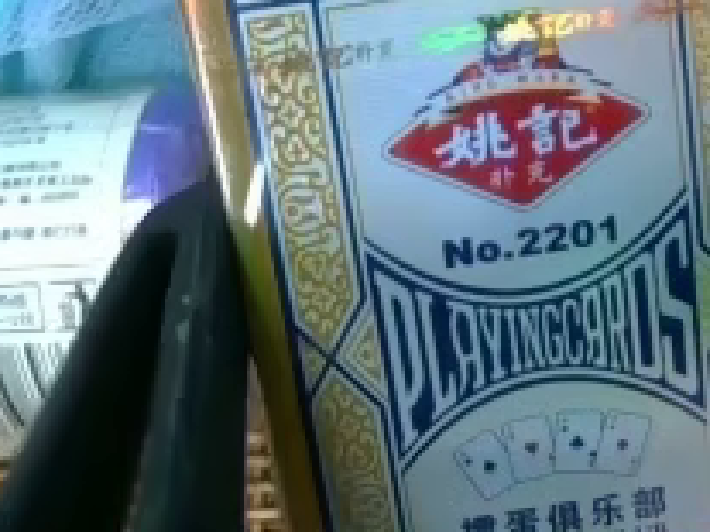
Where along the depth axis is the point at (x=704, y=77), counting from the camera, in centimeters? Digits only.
10.6

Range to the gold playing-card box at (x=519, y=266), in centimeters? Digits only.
10.9

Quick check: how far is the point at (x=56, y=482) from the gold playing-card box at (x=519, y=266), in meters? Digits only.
0.048

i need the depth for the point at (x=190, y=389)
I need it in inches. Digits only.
3.6

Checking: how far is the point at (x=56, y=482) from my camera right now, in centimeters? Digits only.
8.6

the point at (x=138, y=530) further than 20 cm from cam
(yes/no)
No

